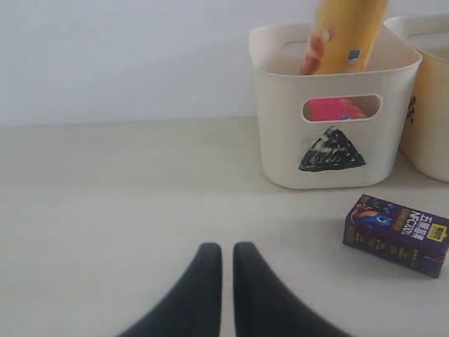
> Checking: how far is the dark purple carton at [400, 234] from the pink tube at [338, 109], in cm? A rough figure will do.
16
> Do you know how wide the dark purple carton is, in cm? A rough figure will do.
6
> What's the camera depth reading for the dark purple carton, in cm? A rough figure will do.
36
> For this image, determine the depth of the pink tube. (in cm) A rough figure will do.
46
